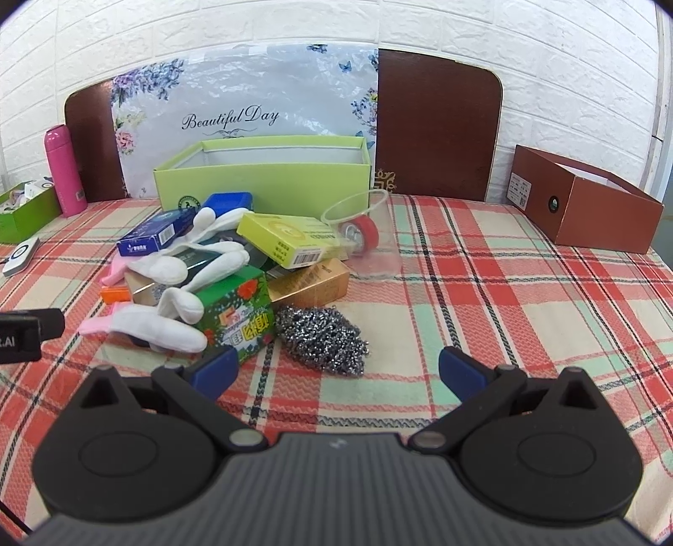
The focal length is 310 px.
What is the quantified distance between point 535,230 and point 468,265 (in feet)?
0.596

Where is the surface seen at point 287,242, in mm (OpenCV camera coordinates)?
(-40, -23, 251)

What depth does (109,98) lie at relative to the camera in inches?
16.17

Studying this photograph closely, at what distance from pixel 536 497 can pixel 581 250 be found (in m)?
0.493

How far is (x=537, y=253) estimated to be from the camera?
1.198ft

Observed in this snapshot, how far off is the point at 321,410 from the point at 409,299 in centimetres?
14.5

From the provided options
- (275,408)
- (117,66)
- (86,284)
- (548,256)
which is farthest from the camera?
(117,66)

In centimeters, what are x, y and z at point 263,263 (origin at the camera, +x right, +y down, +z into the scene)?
(-6.5, -0.7, 27.2)

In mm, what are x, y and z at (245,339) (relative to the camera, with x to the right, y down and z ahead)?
(-68, 50, 222)

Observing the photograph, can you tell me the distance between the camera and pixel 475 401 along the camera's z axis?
0.226 ft

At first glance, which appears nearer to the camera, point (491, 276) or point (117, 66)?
point (491, 276)

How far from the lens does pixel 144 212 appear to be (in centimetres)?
44.8

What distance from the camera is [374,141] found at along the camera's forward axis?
474mm

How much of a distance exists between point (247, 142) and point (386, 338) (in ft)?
1.287

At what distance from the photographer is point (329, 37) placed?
0.397 metres

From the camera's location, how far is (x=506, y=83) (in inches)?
16.41

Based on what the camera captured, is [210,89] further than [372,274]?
Yes

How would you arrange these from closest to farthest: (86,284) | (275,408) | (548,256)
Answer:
(275,408) < (86,284) < (548,256)

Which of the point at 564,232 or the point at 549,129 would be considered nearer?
the point at 564,232

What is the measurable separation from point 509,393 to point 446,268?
284mm

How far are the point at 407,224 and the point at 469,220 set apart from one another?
3.94 inches

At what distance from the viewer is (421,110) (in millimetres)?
441

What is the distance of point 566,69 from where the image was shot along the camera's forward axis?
376 millimetres
